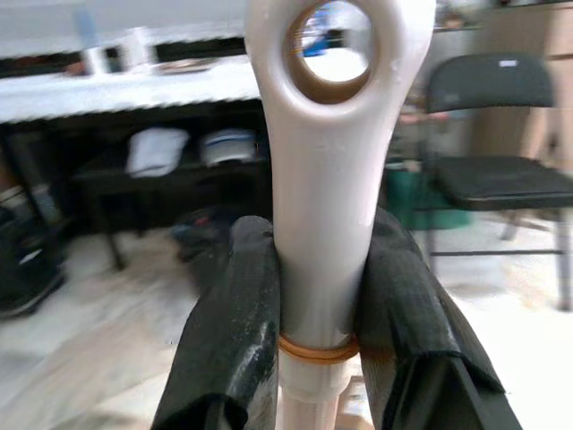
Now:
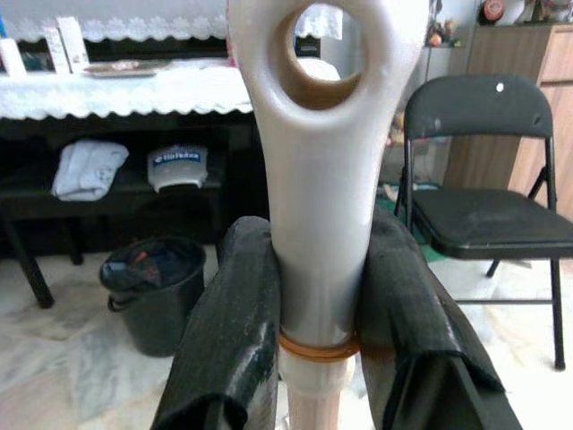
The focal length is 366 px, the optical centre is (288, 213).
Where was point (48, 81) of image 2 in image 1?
[124, 80]
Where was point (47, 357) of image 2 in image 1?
[128, 305]
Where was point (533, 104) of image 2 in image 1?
[540, 77]
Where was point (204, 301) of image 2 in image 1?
on the gripper
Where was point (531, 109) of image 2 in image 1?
[538, 82]
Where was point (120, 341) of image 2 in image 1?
[184, 293]
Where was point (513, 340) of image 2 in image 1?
[525, 289]
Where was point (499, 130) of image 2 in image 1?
[507, 101]
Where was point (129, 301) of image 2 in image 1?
[194, 254]
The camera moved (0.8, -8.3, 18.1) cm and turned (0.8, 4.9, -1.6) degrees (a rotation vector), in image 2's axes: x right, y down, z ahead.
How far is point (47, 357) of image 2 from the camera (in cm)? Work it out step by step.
In image 1: (128, 305)
Lens distortion: small
Corrected for the turn = (128, 305) rotated by (-0.8, -4.9, 1.6) degrees = (86, 309)
Shift in y = 309 - 357 = -48 px
Pixels from centre = 309 - 213 = 96 px
Depth = (focal length * move down - pixels from centre * move ahead) / shift = (366 * (-8.3) - 96 * 18.1) / (-48) = (-3037.8 - 1737.6) / (-48) = -4775.4 / (-48) = 99.5 cm
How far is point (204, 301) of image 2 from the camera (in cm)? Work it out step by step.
In image 1: it moves with the camera, so can't triangulate
Depth by eye ≈ 6.3 cm
